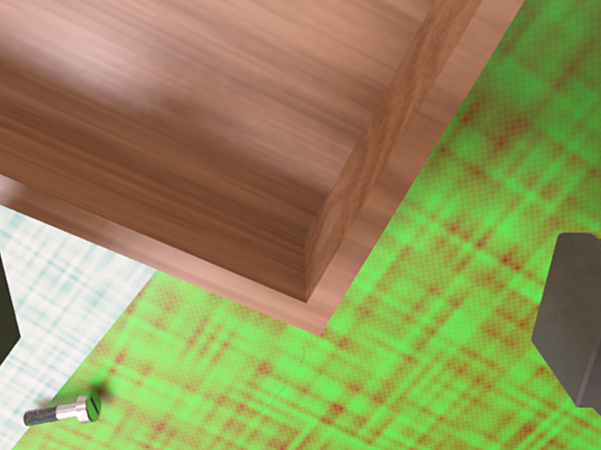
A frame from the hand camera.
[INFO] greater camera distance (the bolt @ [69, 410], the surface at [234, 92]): The bolt @ [69, 410]
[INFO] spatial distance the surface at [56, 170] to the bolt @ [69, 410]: 8.8 cm
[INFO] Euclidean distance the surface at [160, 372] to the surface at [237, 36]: 10.5 cm
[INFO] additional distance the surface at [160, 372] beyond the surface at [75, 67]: 4.1 cm
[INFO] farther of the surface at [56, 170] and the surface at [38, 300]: The surface at [38, 300]
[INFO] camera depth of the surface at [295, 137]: 13.3 cm
